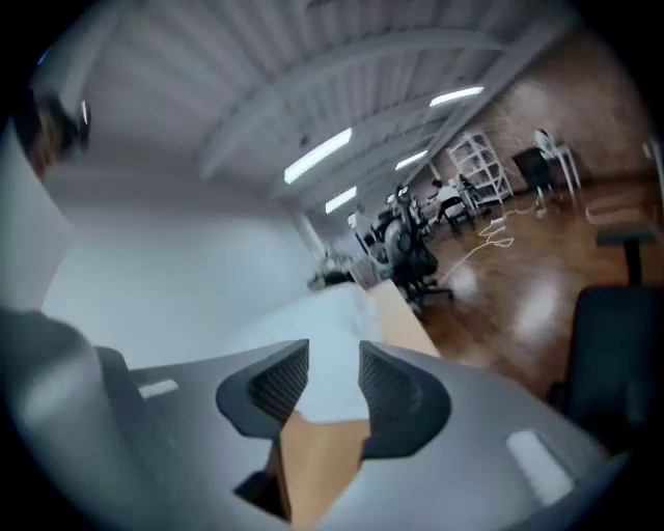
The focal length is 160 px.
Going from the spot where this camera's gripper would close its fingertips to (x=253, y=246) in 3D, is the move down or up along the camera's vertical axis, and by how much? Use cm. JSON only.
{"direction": "up", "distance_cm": 35.2}

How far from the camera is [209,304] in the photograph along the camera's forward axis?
1.284 m

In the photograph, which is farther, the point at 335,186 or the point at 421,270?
the point at 335,186

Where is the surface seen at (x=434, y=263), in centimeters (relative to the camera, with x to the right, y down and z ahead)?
(98.7, -0.8, 136.8)

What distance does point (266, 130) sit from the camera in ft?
5.897

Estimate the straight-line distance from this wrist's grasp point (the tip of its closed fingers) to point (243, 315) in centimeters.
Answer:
189.8

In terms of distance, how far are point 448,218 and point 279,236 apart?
12.607 ft

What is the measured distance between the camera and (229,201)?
7.208ft

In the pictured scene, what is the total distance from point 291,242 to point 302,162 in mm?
1953

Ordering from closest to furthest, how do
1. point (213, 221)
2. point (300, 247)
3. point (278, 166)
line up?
point (213, 221) → point (278, 166) → point (300, 247)

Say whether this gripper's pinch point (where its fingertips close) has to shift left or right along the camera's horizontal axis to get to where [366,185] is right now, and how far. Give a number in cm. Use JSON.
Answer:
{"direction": "right", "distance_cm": 120.5}

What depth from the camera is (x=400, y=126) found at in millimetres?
3166

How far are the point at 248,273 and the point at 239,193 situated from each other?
5.218 ft

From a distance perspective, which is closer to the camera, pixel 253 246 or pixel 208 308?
pixel 208 308

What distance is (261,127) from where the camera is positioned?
1699 mm

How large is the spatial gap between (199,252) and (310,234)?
134.44 inches

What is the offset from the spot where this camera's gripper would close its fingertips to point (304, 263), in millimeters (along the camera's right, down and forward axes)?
(-704, -72, 3743)

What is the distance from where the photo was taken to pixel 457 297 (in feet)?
4.562

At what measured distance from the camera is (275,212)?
3.631m

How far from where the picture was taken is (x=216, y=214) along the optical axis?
1.833 m

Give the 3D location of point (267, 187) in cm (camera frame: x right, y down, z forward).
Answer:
(-151.2, -178.4, 321.6)

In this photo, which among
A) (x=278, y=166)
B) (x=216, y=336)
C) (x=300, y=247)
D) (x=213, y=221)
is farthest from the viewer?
(x=300, y=247)

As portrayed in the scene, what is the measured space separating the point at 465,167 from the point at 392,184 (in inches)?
96.88

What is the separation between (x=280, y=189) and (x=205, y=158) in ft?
6.087

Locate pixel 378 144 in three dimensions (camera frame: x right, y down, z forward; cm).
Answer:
(132.4, -352.6, 382.2)

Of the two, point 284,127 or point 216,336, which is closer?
point 216,336

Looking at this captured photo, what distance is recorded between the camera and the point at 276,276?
8.421 feet
